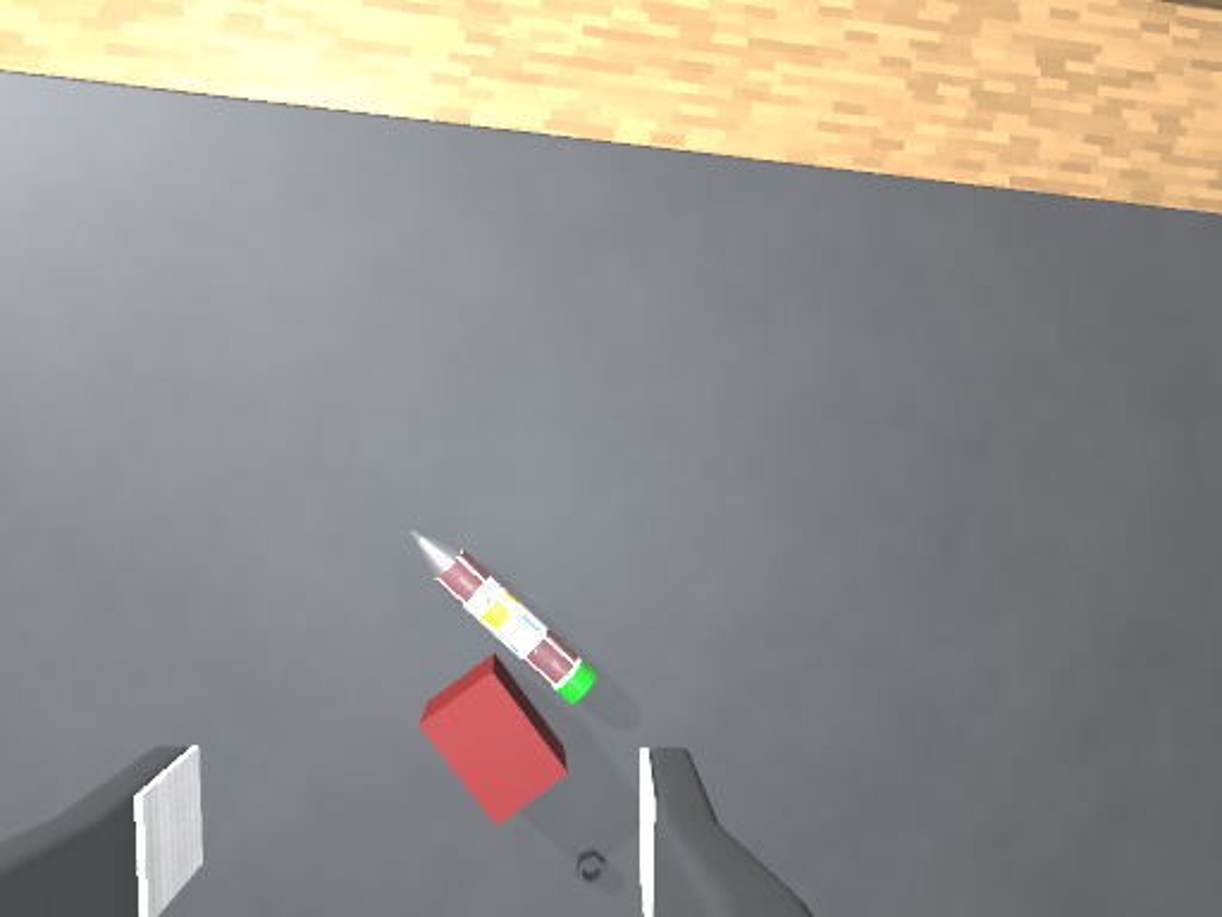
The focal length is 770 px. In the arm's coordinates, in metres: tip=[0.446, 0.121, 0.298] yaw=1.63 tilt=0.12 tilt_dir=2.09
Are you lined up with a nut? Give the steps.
Nut: pixel (590, 875)
Where the gripper would land: (480, 580)
Gap right in the image ≈ 0.052 m
Gap up in the image ≈ -0.146 m
Image right, in the arm's axes = (cos(yaw), sin(yaw)) = (cos(1.63), sin(1.63)) = (-0.059, 0.998)
Image up, in the arm's axes = (-sin(yaw), cos(yaw)) = (-0.998, -0.059)
Move = gap right * image right + gap up * image up = 0.052 * (-0.059, 0.998) + (-0.146) * (-0.998, -0.059) = (0.143, 0.061) m
Target = tip + move = (0.446, 0.121) + (0.143, 0.061) = (0.589, 0.182) m
Length of the move = sqrt(0.143^2 + 0.061^2) = 0.155 m
Lined up (within 0.02 m)? 0.155 >= 0.02, so no
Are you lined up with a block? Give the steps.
Block: pixel (495, 739)
Where the gripper would land: (480, 580)
Gap right in the image ≈ 0.007 m
Gap up in the image ≈ -0.068 m
Image right, in the arm's axes = (cos(yaw), sin(yaw)) = (cos(1.63), sin(1.63)) = (-0.059, 0.998)
Image up, in the arm's axes = (-sin(yaw), cos(yaw)) = (-0.998, -0.059)
Move = gap right * image right + gap up * image up = 0.007 * (-0.059, 0.998) + (-0.068) * (-0.998, -0.059) = (0.067, 0.011) m
Target = tip + move = (0.446, 0.121) + (0.067, 0.011) = (0.513, 0.132) m
Length of the move = sqrt(0.067^2 + 0.011^2) = 0.068 m
Lined up (within 0.02 m)? 0.068 >= 0.02, so no
